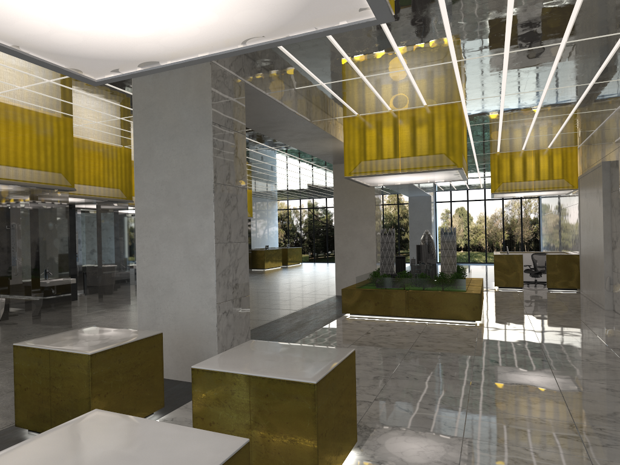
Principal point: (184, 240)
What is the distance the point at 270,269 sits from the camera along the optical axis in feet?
129

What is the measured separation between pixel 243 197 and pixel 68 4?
20.3 ft

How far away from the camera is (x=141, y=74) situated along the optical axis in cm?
525

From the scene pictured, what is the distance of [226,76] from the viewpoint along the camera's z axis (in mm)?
9035

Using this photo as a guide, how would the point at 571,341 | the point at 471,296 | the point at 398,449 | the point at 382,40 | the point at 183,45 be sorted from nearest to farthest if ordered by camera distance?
the point at 183,45
the point at 398,449
the point at 382,40
the point at 571,341
the point at 471,296

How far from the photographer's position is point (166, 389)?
331 inches

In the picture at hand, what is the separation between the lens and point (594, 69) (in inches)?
437

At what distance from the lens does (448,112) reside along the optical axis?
13.8m

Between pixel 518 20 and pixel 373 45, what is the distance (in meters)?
2.23

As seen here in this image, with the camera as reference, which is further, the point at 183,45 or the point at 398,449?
the point at 398,449

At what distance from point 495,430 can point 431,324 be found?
319 inches

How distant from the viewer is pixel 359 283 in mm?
15672

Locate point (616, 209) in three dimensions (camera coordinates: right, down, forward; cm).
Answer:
(1262, -89, 1508)

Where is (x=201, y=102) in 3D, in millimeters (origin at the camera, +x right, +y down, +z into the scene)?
(300, -2299, 8624)

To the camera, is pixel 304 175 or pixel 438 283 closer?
pixel 438 283

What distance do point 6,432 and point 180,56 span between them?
16.8ft

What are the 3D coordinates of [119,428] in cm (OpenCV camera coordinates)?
(-45, 129, 355)

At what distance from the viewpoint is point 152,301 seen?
30.2 ft

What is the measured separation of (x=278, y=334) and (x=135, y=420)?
9702 mm

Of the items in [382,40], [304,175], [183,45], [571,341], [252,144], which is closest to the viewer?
[183,45]

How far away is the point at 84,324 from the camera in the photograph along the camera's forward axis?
596 inches

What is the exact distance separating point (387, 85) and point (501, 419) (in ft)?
25.8

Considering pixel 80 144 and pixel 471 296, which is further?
pixel 80 144
